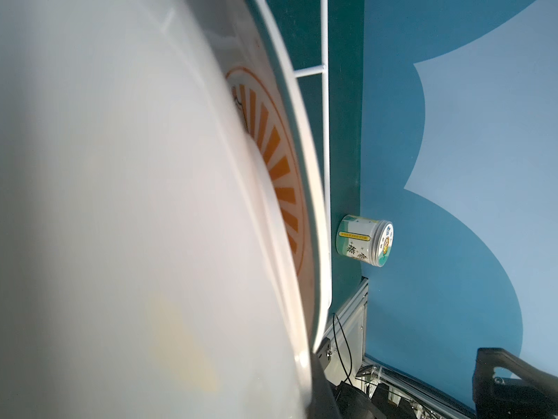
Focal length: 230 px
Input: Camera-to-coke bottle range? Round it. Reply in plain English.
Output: The camera can't see the coke bottle from here.
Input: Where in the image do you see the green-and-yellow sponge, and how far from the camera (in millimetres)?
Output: This photo doesn't show any green-and-yellow sponge.
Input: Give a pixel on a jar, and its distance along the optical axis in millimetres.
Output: (364, 241), 431 millimetres
